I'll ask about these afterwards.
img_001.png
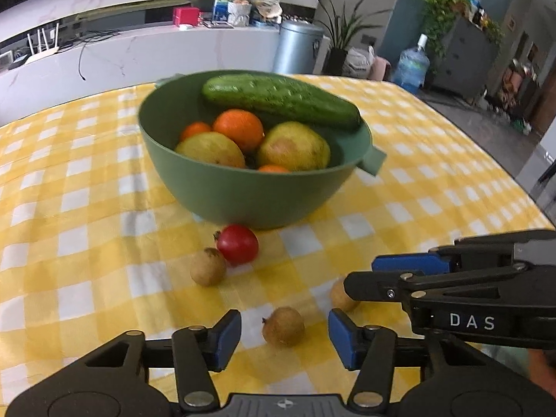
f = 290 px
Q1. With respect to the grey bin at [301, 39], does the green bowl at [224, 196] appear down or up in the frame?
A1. Down

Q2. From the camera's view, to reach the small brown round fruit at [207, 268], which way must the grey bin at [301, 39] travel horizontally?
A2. Left

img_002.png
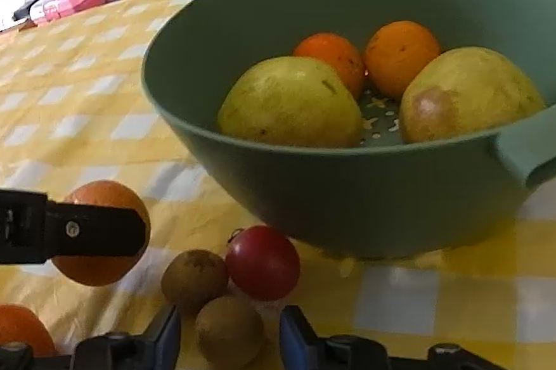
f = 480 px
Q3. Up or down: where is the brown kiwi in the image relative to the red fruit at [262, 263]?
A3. Down

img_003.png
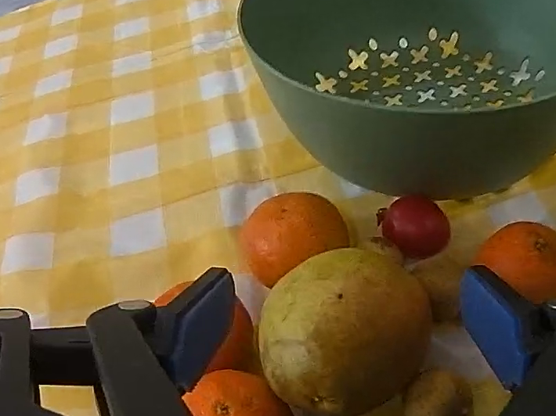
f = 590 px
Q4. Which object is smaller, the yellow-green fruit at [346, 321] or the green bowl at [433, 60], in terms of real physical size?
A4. The yellow-green fruit

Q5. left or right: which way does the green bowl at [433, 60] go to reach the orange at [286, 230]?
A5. Left

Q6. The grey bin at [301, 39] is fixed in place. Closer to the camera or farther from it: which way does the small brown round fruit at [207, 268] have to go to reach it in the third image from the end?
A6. Farther

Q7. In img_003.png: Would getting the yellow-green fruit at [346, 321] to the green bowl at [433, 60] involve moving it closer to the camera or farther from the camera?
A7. Farther

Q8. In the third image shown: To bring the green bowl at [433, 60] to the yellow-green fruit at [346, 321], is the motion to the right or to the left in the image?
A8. Left

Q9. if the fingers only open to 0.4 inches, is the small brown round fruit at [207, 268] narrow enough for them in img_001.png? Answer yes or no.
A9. No

